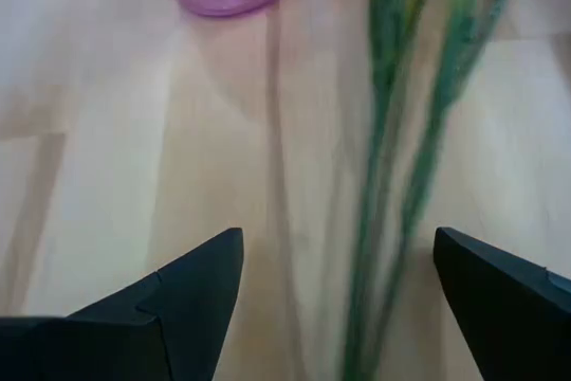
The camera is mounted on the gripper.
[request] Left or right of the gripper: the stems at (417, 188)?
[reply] Right
